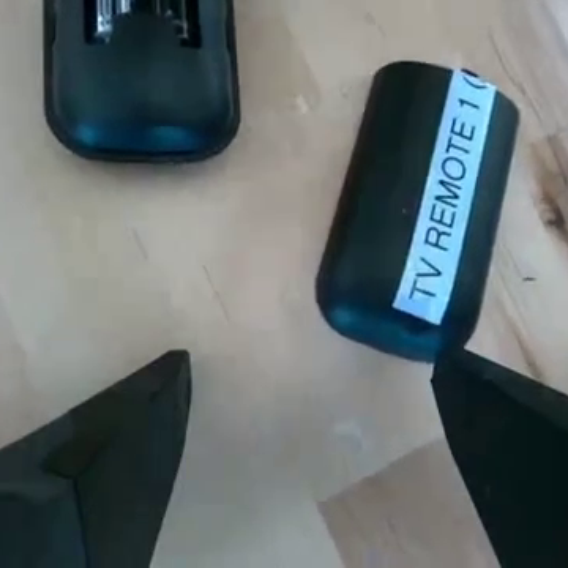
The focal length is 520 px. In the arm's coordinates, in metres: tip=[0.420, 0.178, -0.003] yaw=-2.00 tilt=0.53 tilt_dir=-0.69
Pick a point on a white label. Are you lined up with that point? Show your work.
White label: at (420, 300)
Going straight down, the gripper lands at: (313, 372)
Error right in the picture ≈ 0.022 m
Error up in the picture ≈ 0.017 m
Picture right, in the arm's axes = (cos(yaw), sin(yaw)) = (cos(-2.00), sin(-2.00)) = (-0.416, -0.909)
Picture up, in the arm's axes = (-sin(yaw), cos(yaw)) = (0.909, -0.416)
Move = error right × picture right + error up × picture up = 0.022 × (-0.416, -0.909) + 0.017 × (0.909, -0.416) = (0.006, -0.027) m
Target = tip + move = (0.420, 0.178) + (0.006, -0.027) = (0.426, 0.151) m
Length of the move = √(0.006² + (-0.027)²) = 0.028 m
Lined up (within 0.02 m)? 0.028 ≥ 0.02, so no
